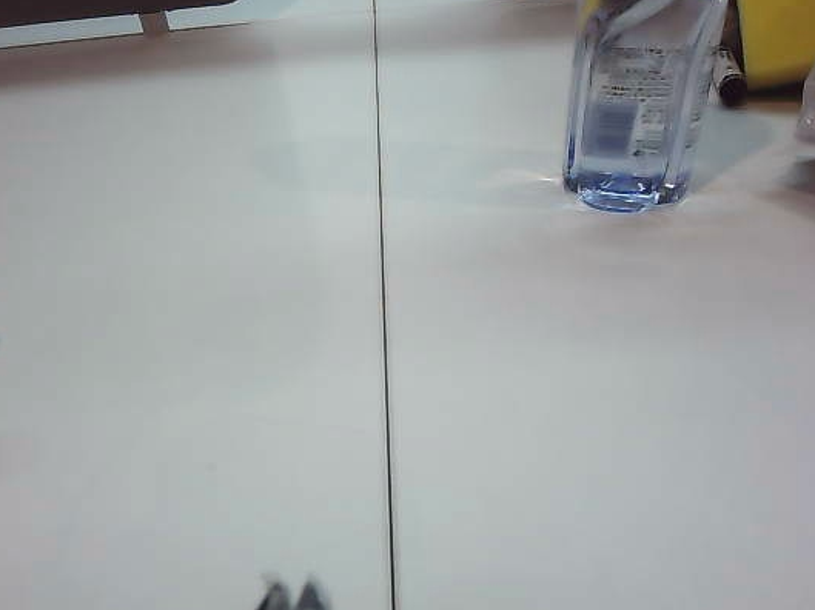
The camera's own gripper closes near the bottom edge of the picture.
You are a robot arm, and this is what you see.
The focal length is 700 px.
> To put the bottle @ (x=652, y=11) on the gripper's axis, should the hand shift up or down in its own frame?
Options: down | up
up
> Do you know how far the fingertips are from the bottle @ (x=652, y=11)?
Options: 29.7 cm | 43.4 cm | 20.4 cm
29.7 cm
